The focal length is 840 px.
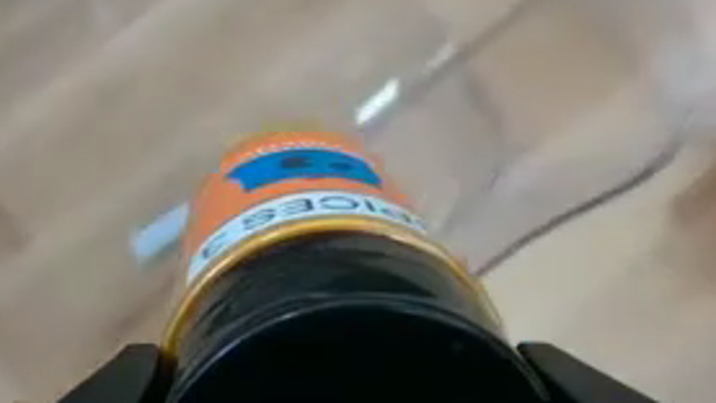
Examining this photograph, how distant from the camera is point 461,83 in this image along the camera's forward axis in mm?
324

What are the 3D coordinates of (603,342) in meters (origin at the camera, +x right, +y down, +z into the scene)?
(0.090, 0.053, 0.320)

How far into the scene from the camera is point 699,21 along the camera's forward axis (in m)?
0.341

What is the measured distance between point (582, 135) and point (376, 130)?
0.079m

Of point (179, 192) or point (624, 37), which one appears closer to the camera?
point (179, 192)

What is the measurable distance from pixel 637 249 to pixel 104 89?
20.8 cm

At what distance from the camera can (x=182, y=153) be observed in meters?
0.305

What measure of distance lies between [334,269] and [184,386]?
2.1 centimetres

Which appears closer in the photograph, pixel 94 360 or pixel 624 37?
pixel 94 360

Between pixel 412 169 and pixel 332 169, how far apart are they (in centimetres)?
18.2

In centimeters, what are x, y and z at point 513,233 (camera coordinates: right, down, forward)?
(5.6, 1.2, 32.0)

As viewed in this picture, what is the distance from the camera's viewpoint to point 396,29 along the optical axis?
0.322 meters

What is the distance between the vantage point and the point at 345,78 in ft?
1.040

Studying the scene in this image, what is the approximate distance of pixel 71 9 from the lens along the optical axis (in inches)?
11.98

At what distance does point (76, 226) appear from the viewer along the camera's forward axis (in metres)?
0.296

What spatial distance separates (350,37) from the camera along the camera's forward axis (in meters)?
0.319

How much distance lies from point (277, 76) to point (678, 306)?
0.173 metres

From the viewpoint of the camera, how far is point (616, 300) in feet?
1.059

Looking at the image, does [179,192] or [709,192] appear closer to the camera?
[179,192]

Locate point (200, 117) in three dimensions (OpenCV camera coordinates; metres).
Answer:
(-0.059, -0.031, 0.307)

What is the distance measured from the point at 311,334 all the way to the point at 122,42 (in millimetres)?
249
